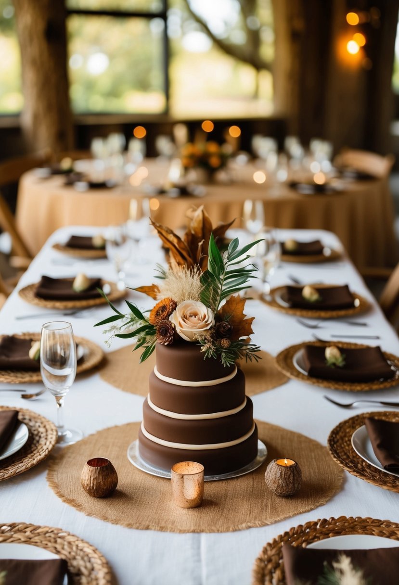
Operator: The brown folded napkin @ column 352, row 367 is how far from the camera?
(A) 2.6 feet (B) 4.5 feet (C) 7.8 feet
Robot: (C) 7.8 feet
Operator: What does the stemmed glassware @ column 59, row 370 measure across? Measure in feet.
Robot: 0.2 feet
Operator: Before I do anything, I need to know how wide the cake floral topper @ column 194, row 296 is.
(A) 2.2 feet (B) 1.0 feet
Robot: (B) 1.0 feet
